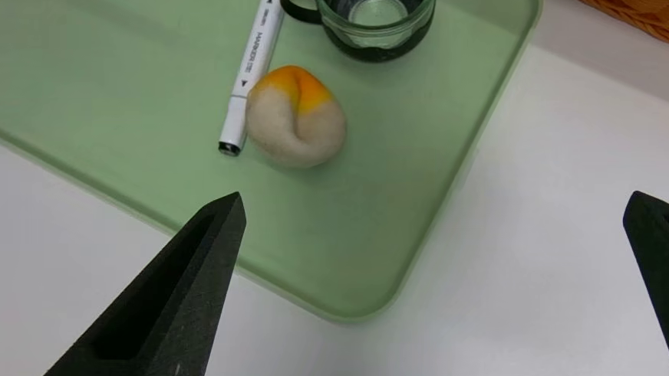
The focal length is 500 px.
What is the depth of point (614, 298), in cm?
30.7
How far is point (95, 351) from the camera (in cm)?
7.1
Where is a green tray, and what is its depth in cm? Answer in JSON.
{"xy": [74, 51], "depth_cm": 34.8}
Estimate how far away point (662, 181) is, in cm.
32.1
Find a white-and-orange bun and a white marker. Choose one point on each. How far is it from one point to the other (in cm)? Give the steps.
White-and-orange bun: at (295, 116), depth ≈ 29.5 cm
White marker: at (261, 44), depth ≈ 33.3 cm
Difference in the image plane ≈ 6.5 cm
Depth difference = 33.3 − 29.5 = 3.8 cm
Straight-line distance = √(difference in the image plane² + depth difference²) = √(6.5² + 3.8²) = 7.5 cm
